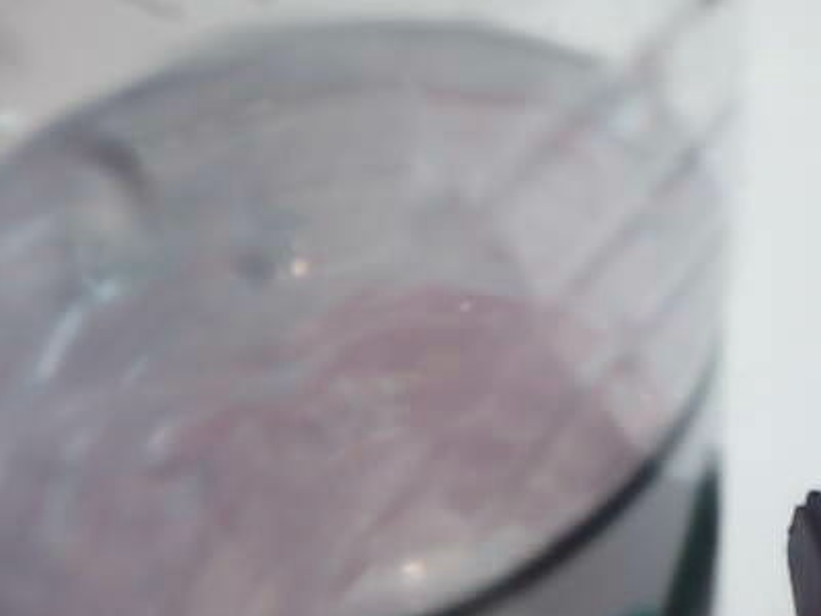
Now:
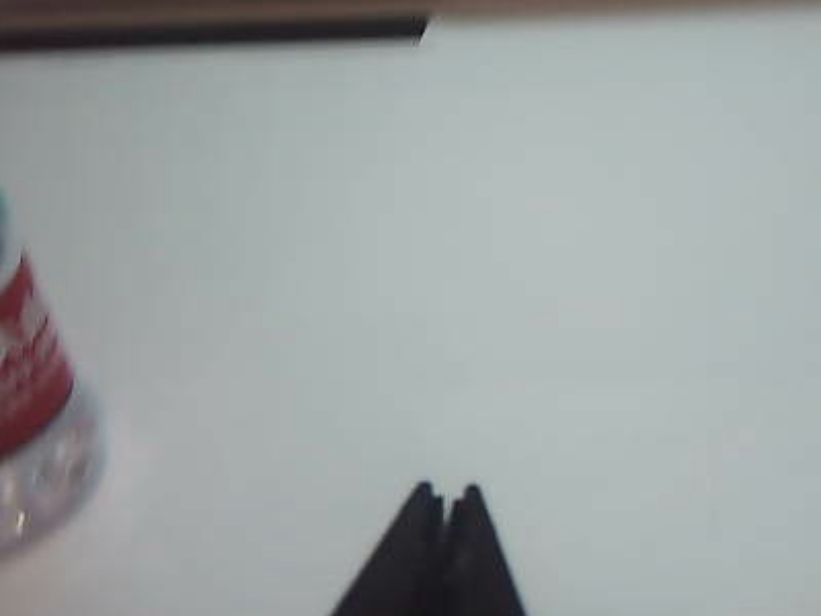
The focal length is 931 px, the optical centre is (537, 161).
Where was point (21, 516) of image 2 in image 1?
out of view
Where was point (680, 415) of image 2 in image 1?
out of view
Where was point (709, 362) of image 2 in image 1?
out of view
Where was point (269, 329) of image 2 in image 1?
out of view
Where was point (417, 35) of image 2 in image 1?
out of view
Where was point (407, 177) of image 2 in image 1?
out of view
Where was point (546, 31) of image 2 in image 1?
out of view
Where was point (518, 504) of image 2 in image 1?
out of view
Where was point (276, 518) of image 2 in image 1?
out of view
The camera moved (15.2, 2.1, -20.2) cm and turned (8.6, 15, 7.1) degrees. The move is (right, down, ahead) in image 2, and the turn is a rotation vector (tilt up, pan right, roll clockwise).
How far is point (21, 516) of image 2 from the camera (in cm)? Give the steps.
Same point in image 1: out of view, so can't triangulate
Depth ≈ 28.9 cm
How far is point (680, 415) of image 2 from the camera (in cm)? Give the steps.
Same point in image 1: out of view, so can't triangulate
Depth ≈ 32.5 cm
